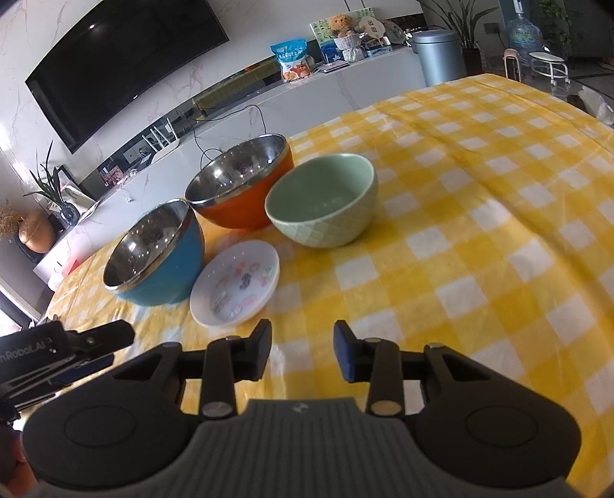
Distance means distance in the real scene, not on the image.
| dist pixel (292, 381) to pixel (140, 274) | 6 inches |
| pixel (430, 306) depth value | 7 inches |
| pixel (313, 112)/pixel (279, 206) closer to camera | pixel (279, 206) |
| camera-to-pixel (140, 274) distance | 8 inches |
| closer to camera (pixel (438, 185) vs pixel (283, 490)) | pixel (283, 490) |
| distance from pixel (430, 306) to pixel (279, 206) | 6 inches |
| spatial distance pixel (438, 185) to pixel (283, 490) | 10 inches |
